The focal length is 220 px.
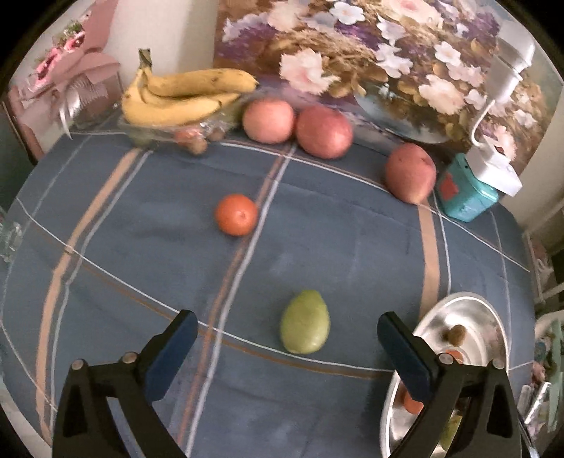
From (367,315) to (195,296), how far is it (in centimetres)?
15.7

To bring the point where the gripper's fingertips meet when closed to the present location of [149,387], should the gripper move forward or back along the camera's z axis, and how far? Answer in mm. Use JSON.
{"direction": "back", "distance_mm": 77}

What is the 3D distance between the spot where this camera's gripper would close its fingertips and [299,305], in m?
0.031

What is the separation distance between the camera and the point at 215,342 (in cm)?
16.2

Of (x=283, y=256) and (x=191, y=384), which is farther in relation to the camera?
(x=283, y=256)

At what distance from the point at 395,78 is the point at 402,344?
0.313 metres

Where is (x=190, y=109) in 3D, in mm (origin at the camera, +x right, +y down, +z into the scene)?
(-113, -166, 201)

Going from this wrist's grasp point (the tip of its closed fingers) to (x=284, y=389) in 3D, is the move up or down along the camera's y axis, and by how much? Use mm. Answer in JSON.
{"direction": "down", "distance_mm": 82}

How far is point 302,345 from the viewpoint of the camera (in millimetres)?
146

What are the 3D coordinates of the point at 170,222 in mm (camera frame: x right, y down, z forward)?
(-120, -27, 202)

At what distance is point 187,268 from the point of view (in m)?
0.185

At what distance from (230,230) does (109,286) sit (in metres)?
0.143

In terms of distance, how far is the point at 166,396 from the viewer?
5.20 inches

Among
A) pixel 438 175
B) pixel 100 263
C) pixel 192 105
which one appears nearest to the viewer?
pixel 100 263

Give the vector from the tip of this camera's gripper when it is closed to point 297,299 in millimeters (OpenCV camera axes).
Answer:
(10, 6, 34)

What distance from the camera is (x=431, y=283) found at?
20.1 centimetres

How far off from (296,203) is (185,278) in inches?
5.36

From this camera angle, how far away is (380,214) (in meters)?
0.236

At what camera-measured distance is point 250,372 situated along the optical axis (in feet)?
0.507

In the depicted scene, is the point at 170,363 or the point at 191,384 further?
the point at 191,384

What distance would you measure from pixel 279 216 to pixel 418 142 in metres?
0.254

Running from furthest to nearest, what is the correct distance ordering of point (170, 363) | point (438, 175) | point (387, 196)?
1. point (438, 175)
2. point (387, 196)
3. point (170, 363)

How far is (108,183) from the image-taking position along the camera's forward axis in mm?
215

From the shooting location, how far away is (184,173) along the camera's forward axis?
23.1cm

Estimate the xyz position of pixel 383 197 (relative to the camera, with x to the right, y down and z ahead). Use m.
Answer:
(0.125, -0.064, 0.249)

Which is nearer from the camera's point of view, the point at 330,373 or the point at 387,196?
the point at 330,373

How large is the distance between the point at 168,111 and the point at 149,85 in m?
0.083
